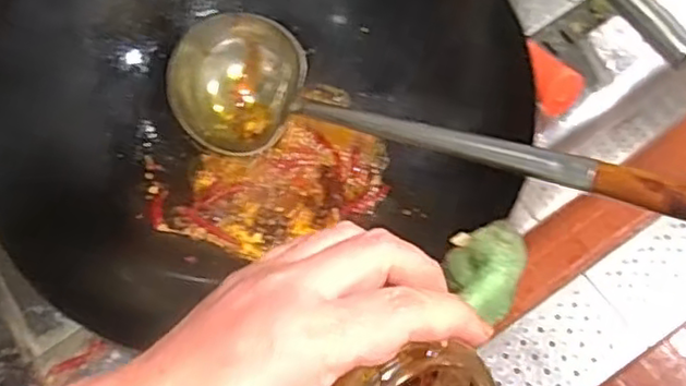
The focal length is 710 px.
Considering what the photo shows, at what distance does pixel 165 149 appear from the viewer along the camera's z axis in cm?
70.1

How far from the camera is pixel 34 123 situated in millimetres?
591

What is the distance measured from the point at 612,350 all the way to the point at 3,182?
1.255m

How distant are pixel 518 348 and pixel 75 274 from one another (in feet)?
3.535

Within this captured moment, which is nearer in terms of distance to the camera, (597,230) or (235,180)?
(235,180)

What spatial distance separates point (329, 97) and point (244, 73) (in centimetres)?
8.8

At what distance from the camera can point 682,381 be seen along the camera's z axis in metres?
1.430

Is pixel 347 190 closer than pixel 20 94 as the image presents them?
No

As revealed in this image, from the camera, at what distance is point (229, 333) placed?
258 millimetres

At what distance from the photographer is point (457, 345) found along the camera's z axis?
0.877ft

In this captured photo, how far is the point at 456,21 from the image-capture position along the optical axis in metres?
0.642

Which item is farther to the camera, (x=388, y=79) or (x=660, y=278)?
(x=660, y=278)

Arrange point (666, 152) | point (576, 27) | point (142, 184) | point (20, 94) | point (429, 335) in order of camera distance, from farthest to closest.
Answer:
1. point (666, 152)
2. point (576, 27)
3. point (142, 184)
4. point (20, 94)
5. point (429, 335)

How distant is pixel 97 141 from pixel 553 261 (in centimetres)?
118.3

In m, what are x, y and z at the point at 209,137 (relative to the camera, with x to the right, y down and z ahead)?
(-0.129, -0.053, 0.697)

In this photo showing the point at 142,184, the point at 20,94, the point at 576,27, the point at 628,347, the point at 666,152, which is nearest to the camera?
the point at 20,94

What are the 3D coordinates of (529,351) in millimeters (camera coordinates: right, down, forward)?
(388, 330, 1455)

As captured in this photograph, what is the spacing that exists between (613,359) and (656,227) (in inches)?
12.98

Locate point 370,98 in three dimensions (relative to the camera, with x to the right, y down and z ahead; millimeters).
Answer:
(27, -93, 700)

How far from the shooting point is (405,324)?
0.253 m

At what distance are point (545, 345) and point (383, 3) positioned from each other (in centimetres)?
99.7

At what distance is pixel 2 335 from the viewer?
0.719 meters

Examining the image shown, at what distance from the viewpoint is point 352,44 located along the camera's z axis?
0.710m
